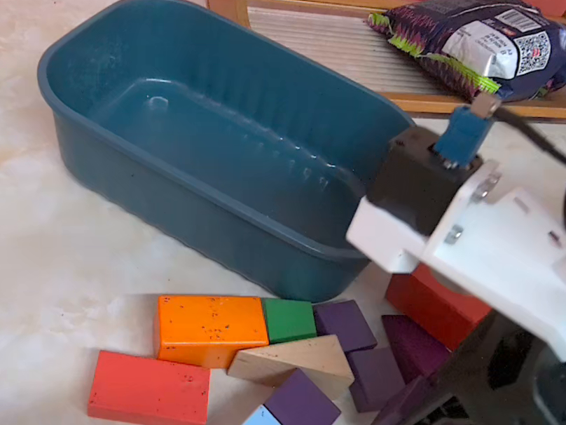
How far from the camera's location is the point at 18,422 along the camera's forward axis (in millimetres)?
204

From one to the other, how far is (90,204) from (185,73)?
0.145 meters

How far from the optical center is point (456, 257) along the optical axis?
6.49 inches

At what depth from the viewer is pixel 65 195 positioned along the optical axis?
11.91 inches

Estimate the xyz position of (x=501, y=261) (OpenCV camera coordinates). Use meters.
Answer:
(0.070, 0.016, 0.168)

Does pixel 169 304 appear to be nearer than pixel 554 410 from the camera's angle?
No

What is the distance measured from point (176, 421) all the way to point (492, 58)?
39.8 centimetres

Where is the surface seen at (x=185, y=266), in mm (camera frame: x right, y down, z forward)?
(-64, 33, 297)

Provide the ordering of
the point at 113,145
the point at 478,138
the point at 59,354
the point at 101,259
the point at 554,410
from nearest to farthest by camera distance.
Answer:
the point at 554,410
the point at 478,138
the point at 59,354
the point at 113,145
the point at 101,259

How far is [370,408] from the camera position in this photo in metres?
0.269

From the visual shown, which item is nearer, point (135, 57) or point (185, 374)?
point (185, 374)

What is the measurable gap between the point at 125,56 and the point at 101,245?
0.154 metres

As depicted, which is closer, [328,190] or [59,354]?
[59,354]

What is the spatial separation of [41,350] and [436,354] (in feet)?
0.765

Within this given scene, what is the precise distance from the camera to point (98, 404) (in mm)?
210

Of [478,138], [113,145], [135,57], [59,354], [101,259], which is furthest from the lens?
[135,57]

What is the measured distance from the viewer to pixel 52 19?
424 millimetres

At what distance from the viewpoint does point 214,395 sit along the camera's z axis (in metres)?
0.247

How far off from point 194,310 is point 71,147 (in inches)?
4.94

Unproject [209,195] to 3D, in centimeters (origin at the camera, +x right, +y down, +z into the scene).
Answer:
(-4.1, -0.8, 25.3)

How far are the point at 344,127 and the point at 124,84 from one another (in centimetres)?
17.6

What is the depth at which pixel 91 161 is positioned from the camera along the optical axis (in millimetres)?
282

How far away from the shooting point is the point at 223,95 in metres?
0.399
